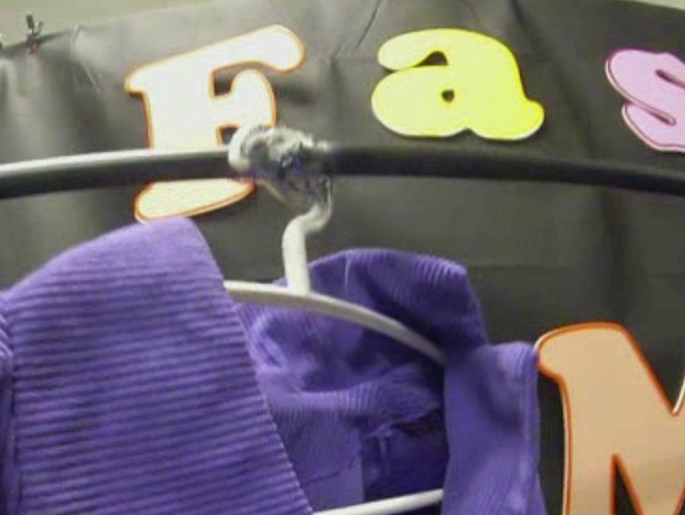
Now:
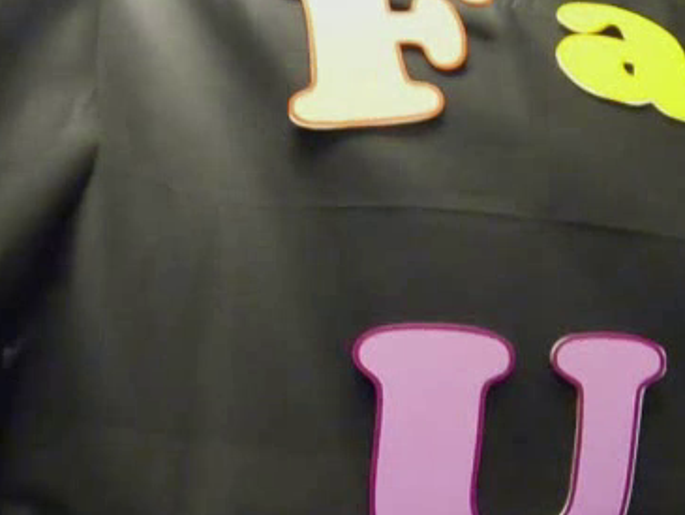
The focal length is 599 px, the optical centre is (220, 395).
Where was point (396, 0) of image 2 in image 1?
[220, 83]
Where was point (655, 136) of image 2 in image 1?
[474, 161]
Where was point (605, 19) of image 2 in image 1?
[429, 47]
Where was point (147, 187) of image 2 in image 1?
hidden
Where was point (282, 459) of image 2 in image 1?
hidden
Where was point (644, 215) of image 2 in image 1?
[461, 245]
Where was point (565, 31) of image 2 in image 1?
[385, 71]
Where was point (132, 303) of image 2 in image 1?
hidden
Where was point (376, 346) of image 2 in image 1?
hidden
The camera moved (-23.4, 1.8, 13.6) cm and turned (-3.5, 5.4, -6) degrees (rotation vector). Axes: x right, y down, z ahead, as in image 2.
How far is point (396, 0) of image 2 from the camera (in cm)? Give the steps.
Same point in image 1: (220, 83)
Lens distortion: too large to triangulate
Estimated depth ≈ 57.1 cm
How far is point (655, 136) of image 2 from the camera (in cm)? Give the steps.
Same point in image 1: (474, 161)
Lens distortion: too large to triangulate
Estimated depth ≈ 51.3 cm
